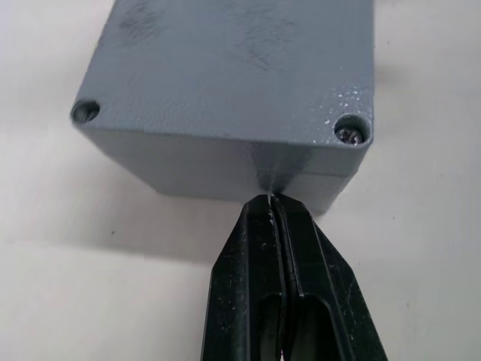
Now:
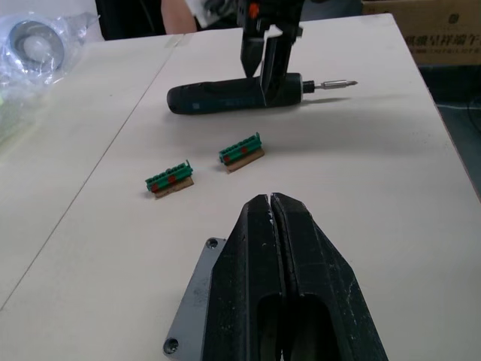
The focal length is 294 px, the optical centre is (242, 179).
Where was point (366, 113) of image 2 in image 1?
out of view
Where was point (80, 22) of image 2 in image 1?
out of view
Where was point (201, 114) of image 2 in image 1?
out of view
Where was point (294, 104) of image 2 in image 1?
out of view
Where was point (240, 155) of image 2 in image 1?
out of view
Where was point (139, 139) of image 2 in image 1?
out of view
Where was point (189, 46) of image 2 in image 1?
out of view
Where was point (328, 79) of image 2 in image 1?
out of view
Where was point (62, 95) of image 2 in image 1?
out of view
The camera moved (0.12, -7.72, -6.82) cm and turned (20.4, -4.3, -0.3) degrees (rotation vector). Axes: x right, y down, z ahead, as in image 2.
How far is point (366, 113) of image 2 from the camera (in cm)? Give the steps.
In image 1: out of view, so can't triangulate
Depth ≈ 33.7 cm
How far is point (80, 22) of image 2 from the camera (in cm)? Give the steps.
In image 1: out of view, so can't triangulate
Depth ≈ 55.2 cm
